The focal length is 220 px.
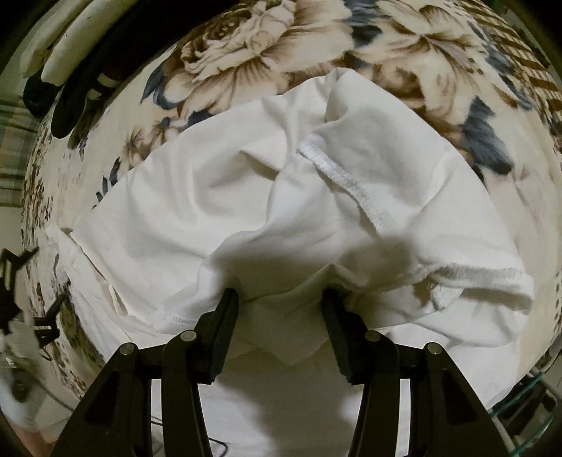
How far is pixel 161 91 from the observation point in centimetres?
13.6

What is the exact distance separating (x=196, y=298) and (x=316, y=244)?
7.1cm

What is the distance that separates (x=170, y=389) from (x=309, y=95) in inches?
5.62

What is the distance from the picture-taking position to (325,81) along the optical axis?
9.7 cm

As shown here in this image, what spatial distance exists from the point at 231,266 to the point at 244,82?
117 mm

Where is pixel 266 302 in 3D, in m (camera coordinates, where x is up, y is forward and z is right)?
(-0.034, 0.105, -0.007)

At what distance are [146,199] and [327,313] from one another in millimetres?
139

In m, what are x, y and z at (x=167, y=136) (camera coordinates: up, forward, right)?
(0.075, 0.134, -0.085)

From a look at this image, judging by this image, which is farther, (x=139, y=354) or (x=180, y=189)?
(x=180, y=189)

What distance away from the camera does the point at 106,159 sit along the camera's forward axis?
0.158m

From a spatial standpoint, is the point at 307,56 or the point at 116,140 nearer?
the point at 307,56

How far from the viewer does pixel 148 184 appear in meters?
0.134

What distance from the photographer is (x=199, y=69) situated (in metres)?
0.125

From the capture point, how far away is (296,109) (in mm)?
101

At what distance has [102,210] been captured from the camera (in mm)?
155

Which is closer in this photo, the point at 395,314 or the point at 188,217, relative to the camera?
the point at 395,314

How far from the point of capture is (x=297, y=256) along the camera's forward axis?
9.7 centimetres

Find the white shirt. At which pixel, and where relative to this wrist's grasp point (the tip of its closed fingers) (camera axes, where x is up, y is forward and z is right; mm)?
(218, 196), offset (59, -9, -37)
